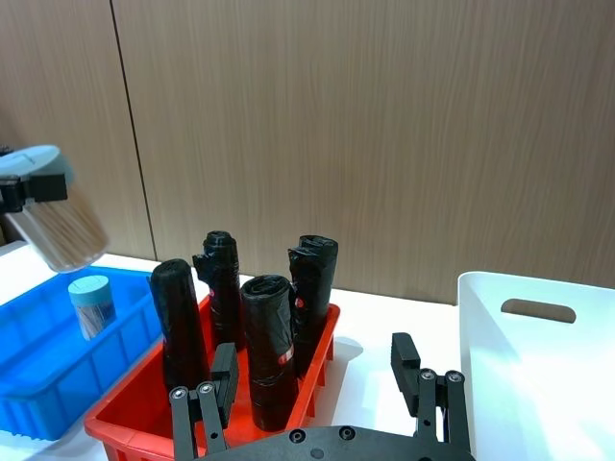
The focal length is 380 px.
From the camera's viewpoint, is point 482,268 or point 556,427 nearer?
point 556,427

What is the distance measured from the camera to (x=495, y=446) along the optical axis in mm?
369

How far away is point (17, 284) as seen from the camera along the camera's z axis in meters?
0.684

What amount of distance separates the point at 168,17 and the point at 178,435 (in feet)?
2.068

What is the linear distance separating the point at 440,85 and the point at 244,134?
0.302m

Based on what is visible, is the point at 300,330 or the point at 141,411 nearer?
the point at 141,411

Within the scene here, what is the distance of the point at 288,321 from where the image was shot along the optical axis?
1.139 feet

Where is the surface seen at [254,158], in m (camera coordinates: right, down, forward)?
(-0.085, -0.118, 0.621)

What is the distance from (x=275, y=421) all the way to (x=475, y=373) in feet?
0.831

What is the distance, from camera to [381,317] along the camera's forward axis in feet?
1.899

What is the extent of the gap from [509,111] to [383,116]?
16.1cm

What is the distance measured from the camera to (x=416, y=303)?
0.615m

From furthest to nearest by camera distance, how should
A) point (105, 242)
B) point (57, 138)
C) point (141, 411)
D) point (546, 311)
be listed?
1. point (57, 138)
2. point (546, 311)
3. point (141, 411)
4. point (105, 242)

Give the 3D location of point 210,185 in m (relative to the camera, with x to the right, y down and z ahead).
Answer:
(-0.167, -0.080, 0.665)

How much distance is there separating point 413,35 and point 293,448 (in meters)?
0.517

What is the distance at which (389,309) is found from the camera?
0.598 meters

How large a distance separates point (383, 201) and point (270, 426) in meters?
0.352

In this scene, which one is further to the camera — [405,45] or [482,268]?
[482,268]

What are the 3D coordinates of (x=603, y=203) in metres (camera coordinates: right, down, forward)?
(0.389, -0.037, 0.489)

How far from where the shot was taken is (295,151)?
595 millimetres

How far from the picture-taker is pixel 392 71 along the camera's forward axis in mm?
510

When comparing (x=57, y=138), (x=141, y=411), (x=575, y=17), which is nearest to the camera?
(x=141, y=411)

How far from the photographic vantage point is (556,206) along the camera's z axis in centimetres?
50.9
